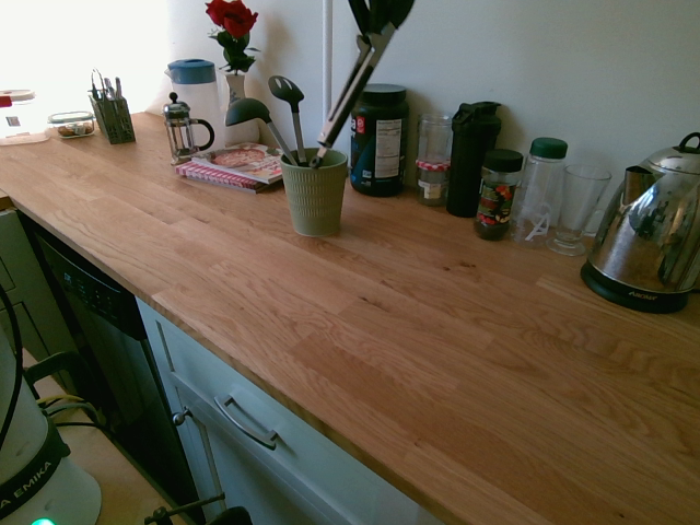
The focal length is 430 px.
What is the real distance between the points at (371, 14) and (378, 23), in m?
0.016
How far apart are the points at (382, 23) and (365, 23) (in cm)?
2.5
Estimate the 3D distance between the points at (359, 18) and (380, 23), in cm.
3.6
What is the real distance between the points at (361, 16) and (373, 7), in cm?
2.8
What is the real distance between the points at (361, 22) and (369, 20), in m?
0.011
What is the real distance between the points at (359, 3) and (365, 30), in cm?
3.5
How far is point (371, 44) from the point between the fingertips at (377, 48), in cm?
1.3
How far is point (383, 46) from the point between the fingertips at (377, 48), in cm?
1.3
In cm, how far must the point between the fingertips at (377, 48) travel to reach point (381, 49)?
1.4
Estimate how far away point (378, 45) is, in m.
0.631
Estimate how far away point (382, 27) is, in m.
0.615
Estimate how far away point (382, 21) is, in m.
0.608
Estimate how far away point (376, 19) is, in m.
0.603
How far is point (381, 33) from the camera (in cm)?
62.0
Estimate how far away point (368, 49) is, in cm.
64.9
